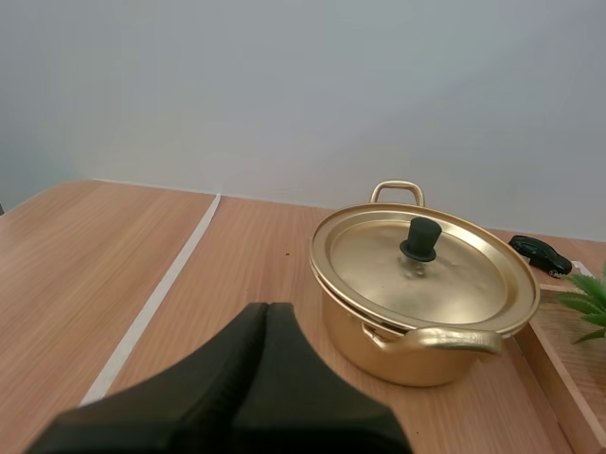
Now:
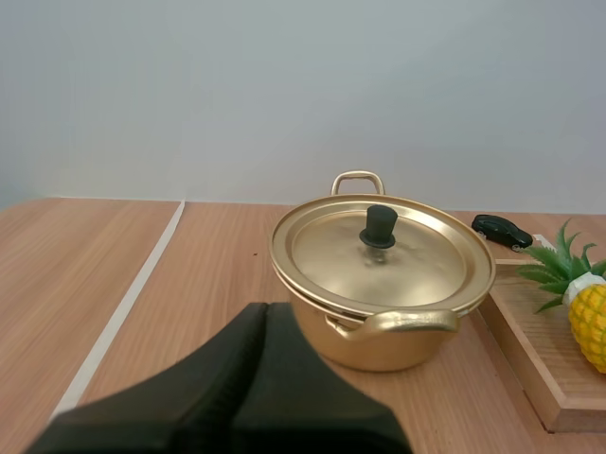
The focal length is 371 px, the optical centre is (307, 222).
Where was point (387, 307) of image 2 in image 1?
[429, 323]
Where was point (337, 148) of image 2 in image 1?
[377, 156]
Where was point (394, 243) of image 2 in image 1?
[435, 257]
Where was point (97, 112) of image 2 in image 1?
[146, 100]
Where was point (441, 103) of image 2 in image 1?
[489, 119]
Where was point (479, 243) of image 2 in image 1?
[523, 266]
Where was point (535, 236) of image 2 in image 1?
[574, 263]
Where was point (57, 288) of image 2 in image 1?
[96, 269]
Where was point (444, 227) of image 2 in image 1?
[486, 246]
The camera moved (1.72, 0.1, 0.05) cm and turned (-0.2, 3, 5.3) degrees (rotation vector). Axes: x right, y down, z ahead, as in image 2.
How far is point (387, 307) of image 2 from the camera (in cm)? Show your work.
Same point in image 1: (429, 323)
Lens distortion: small
Without the rotation = (429, 323) rotated by (0.2, -3, -5.3) degrees = (416, 309)
Disparity in x = 416 - 387 = 29 px
Pixels from centre = 416 - 307 = 109 px
Depth = (focal length × move right - pixels from centre × move ahead) / disparity = (371 × 1.72 - 109 × 0.05) / 29 = (638.12 - 5.45) / 29 = 632.67 / 29 = 21.8 cm
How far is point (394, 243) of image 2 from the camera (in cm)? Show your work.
Same point in image 1: (435, 257)
Lens distortion: small
Without the rotation = (435, 257) rotated by (0.2, -3, -5.3) degrees = (416, 244)
Disparity in x = 416 - 394 = 22 px
Pixels from centre = 416 - 307 = 109 px
Depth = (focal length × move right - pixels from centre × move ahead) / disparity = (371 × 1.72 - 109 × 0.05) / 22 = (638.12 - 5.45) / 22 = 632.67 / 22 = 28.8 cm
